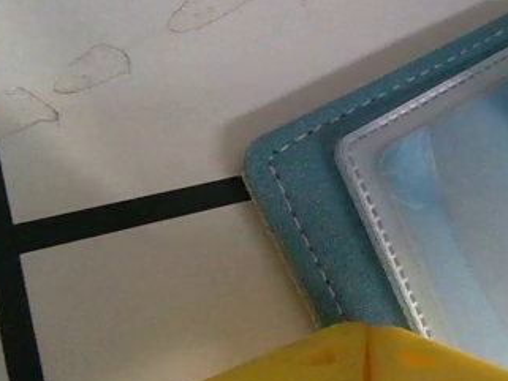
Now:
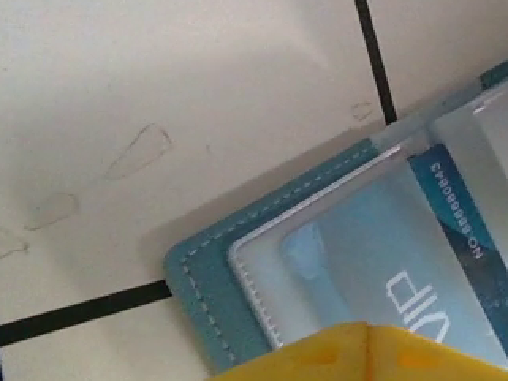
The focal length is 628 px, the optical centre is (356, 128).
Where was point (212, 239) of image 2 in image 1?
[310, 132]
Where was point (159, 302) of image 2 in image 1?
[237, 206]
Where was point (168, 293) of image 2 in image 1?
[247, 196]
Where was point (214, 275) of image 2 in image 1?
[313, 176]
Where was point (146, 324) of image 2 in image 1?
[220, 236]
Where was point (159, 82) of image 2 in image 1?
out of view
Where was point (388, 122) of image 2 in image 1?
out of view
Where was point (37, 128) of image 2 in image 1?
out of view
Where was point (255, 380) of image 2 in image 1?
on the gripper
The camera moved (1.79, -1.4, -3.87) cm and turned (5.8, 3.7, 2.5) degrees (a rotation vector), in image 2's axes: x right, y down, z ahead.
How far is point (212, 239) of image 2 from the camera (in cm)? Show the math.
Same point in image 1: (310, 132)
Lens distortion: small
Corrected for the turn = (310, 132) rotated by (-5.8, -3.7, -2.5) degrees = (270, 199)
Parallax in x = 270 - 212 = 58 px
Pixels from centre = 270 - 356 = -86 px
Depth = (focal length × move right - pixels from centre × move ahead) / parallax = (628 × 1.79 - (-86) × (-3.87)) / 58 = (1124.12 - 332.82) / 58 = 791.3 / 58 = 13.6 cm
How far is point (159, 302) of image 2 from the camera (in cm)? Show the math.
Same point in image 1: (237, 206)
Lens distortion: small
Corrected for the turn = (237, 206) rotated by (-5.8, -3.7, -2.5) degrees = (197, 279)
Parallax in x = 197 - 159 = 38 px
Pixels from centre = 197 - 356 = -159 px
Depth = (focal length × move right - pixels from centre × move ahead) / parallax = (628 × 1.79 - (-159) × (-3.87)) / 38 = (1124.12 - 615.33) / 38 = 508.79 / 38 = 13.4 cm
